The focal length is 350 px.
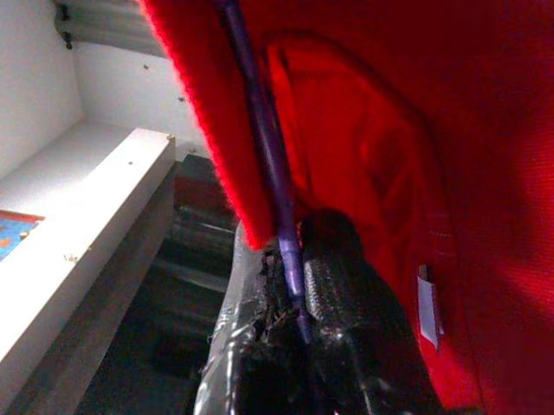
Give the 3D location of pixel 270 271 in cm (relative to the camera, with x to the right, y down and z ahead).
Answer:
(-0.1, 1.3, 7.0)

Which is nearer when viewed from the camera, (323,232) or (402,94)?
(323,232)

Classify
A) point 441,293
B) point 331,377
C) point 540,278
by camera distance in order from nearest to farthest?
point 331,377
point 540,278
point 441,293

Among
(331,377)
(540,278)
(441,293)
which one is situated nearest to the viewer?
(331,377)

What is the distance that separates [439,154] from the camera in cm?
11.0

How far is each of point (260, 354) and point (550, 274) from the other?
76 millimetres

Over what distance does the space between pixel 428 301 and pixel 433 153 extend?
54 millimetres

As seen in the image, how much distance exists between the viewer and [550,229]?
0.084 m

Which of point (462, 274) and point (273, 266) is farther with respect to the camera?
point (462, 274)

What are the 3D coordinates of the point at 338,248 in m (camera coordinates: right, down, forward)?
(0.012, 0.009, 0.069)

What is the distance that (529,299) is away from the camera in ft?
0.297

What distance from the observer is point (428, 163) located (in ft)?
0.372

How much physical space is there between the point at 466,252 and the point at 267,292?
0.069 metres

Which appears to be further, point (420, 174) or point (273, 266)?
point (420, 174)

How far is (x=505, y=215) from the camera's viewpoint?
3.63 inches

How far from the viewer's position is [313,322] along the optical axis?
0.061 meters

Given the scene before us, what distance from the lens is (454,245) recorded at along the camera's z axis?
0.107 meters

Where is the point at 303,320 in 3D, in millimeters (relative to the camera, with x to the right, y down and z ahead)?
(5, 21, 63)

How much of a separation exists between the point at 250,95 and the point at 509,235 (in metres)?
0.076

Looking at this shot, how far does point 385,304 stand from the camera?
62 mm

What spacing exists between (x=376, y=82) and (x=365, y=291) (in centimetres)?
7.5

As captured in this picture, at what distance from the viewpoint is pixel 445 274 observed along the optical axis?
11.6cm
